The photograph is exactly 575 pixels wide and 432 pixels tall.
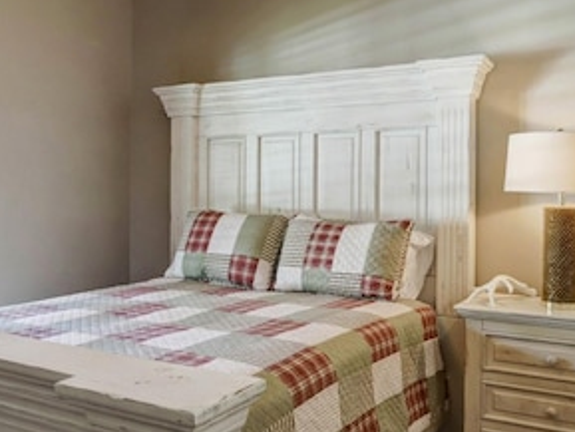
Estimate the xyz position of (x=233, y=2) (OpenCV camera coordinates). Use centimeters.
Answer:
(-34, -132, 395)

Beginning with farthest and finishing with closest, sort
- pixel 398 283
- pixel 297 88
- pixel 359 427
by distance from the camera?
1. pixel 297 88
2. pixel 398 283
3. pixel 359 427

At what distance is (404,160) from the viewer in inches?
131

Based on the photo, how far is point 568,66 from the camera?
10.1 feet

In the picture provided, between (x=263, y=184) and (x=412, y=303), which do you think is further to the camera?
(x=263, y=184)

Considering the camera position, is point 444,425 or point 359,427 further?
point 444,425

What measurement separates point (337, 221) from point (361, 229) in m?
0.18

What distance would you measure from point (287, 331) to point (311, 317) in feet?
0.89

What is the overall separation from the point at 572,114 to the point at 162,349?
2.20 meters

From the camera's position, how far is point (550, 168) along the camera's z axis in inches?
104

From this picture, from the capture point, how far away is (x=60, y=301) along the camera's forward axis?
2.77 metres

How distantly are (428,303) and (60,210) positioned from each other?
2.18 meters

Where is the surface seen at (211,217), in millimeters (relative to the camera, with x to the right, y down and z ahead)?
(-412, 6, 3499)

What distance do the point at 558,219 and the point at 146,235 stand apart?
101 inches

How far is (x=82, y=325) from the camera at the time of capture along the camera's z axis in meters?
2.29

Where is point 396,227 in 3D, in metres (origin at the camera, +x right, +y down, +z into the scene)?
(0.50, 0.05, 3.11)

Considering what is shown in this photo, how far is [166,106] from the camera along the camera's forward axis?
13.0 feet

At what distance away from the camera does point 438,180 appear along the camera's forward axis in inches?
127

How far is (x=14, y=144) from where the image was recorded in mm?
3554

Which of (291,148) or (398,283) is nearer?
(398,283)

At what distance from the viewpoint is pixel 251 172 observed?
12.2 feet

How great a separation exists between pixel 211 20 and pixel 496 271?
223 centimetres

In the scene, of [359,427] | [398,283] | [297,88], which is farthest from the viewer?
[297,88]
